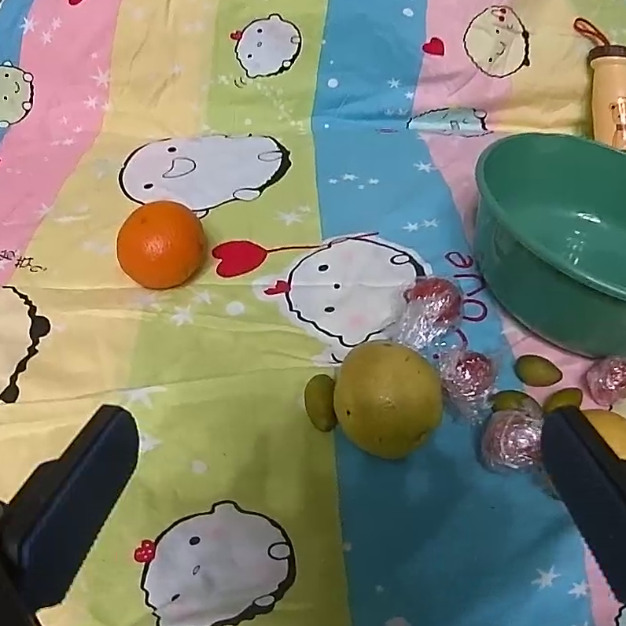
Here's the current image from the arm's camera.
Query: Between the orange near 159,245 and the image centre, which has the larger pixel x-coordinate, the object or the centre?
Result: The centre.
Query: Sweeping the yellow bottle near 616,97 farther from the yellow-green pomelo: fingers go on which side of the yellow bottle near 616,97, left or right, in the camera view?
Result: Left.
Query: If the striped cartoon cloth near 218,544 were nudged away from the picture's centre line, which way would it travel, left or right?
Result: Left.
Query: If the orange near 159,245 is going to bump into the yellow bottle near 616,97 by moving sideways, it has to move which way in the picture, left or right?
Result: Right.
